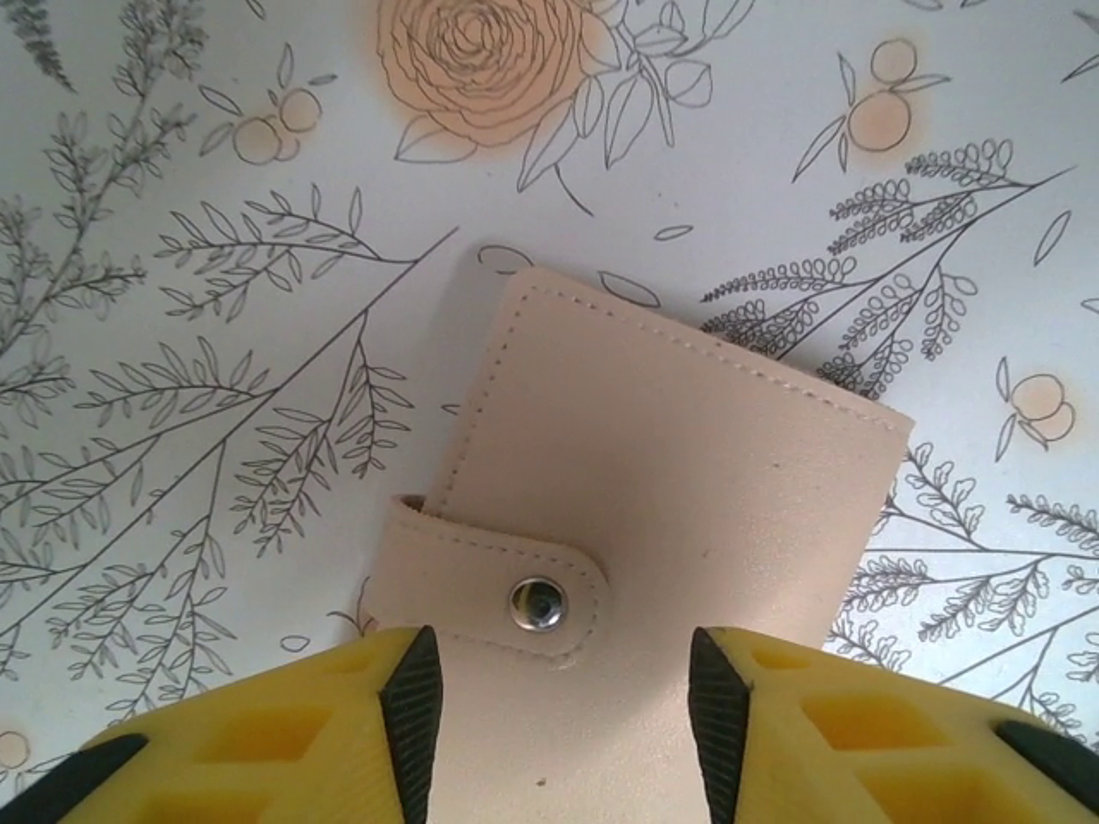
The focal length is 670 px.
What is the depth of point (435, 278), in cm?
13.1
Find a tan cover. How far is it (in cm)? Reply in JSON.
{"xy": [643, 464], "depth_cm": 11.7}
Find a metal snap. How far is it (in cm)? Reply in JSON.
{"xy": [540, 605], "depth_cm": 11.8}
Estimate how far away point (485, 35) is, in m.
0.127
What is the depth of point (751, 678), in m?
0.073
